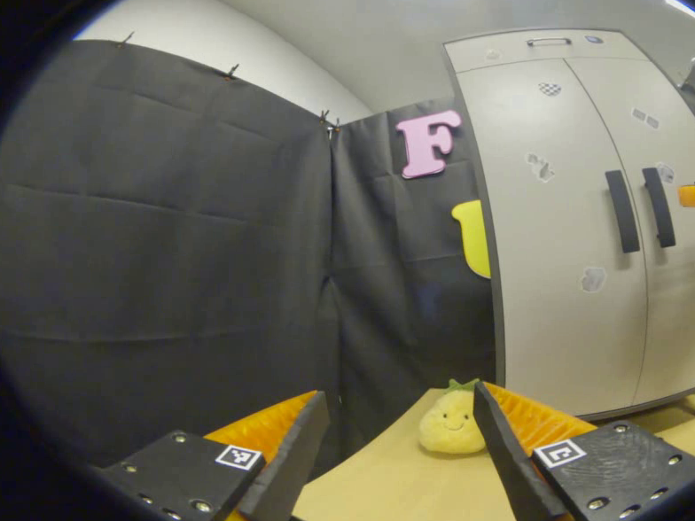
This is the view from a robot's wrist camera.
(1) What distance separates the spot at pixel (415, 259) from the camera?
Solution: 1102 mm
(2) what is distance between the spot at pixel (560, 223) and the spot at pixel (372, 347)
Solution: 963 mm
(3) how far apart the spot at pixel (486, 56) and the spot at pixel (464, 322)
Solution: 1003 mm
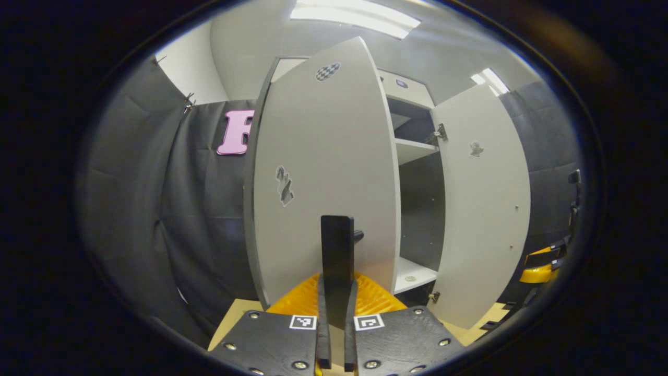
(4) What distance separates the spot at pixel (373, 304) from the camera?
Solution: 83 mm
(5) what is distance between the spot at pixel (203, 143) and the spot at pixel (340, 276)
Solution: 937 mm
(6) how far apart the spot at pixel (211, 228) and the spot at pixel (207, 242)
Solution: 84 mm
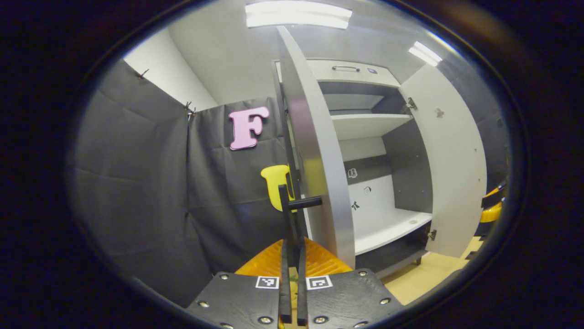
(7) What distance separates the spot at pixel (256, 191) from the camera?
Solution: 650 mm
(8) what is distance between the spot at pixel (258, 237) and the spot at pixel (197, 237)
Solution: 389 mm
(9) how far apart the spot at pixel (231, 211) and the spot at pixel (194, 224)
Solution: 269 mm
